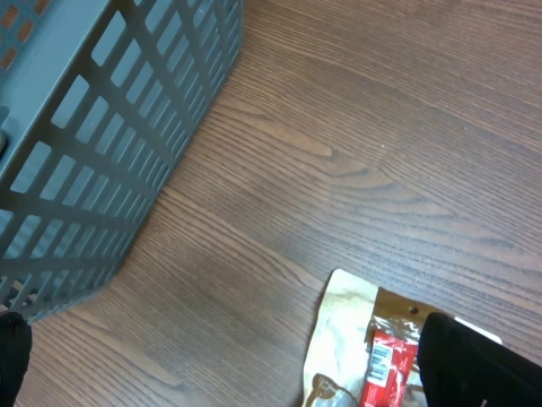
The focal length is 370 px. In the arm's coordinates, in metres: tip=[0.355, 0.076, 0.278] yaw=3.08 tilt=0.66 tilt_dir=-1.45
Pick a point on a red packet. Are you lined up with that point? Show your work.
Red packet: pixel (381, 378)
Spot straight below the gripper: (255, 291)
Error right in the image: about 0.108 m
Error up in the image: about -0.072 m
Image right, in the arm's axes = (cos(yaw), sin(yaw)) = (cos(3.08), sin(3.08)) = (-0.998, 0.062)
Image up, in the arm's axes = (-sin(yaw), cos(yaw)) = (-0.062, -0.998)
Move = error right * image right + error up * image up = 0.108 * (-0.998, 0.062) + (-0.072) * (-0.062, -0.998) = (-0.103, 0.079) m
New position = tip + move = (0.355, 0.076) + (-0.103, 0.079) = (0.252, 0.155) m
Length of the move = sqrt((-0.103)^2 + 0.079^2) = 0.130 m
Lined up (within 0.02 m)? 0.130 >= 0.02, so no
